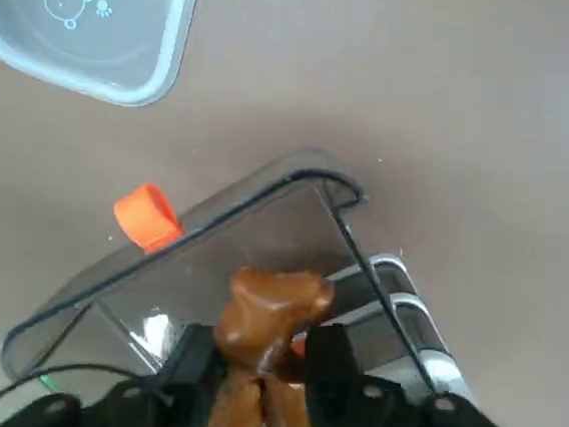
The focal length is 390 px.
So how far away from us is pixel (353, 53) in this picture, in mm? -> 222 mm
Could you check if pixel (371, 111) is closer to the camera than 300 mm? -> yep
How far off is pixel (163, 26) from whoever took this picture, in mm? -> 219 mm
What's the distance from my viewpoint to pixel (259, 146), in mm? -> 244 mm
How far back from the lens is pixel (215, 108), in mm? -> 236 mm
